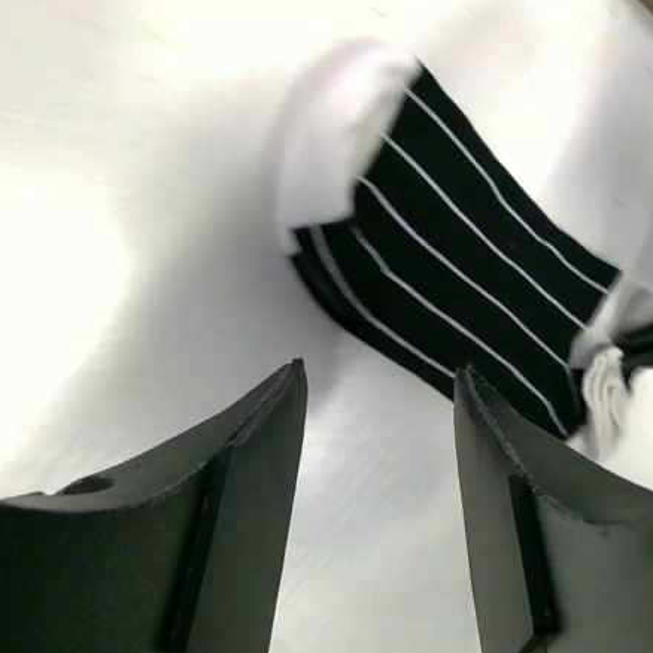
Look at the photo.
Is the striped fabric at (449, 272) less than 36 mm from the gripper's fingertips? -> No
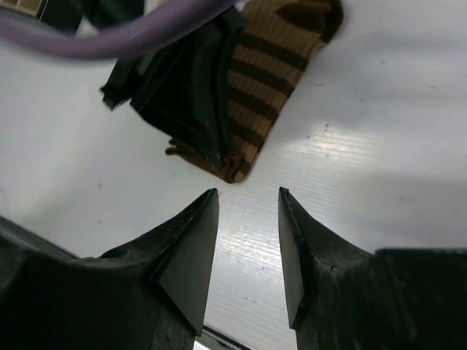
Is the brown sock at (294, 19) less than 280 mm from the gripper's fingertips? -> Yes
